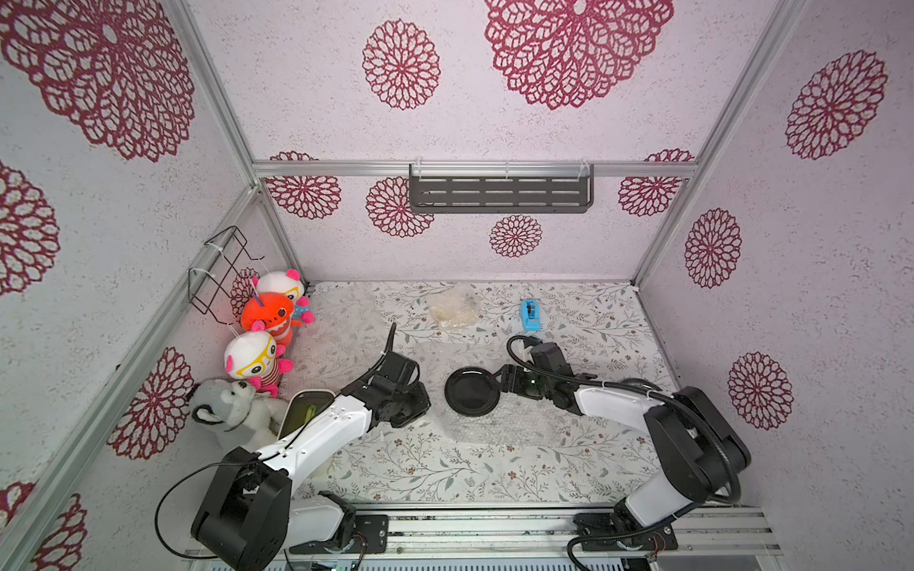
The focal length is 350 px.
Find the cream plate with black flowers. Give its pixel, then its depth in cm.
(452, 306), 111.7 cm
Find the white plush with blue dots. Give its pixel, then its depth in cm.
(288, 283), 95.9 cm
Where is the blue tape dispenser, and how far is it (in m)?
(531, 310), 1.106 m
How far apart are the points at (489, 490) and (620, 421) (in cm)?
37.7
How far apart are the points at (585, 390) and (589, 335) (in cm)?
49.7
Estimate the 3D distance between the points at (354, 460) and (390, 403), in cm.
31.8
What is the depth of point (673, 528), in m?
0.759
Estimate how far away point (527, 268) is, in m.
1.255
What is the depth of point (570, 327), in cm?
112.5
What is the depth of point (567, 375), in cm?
74.8
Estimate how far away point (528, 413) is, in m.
0.934
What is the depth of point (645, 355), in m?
1.055
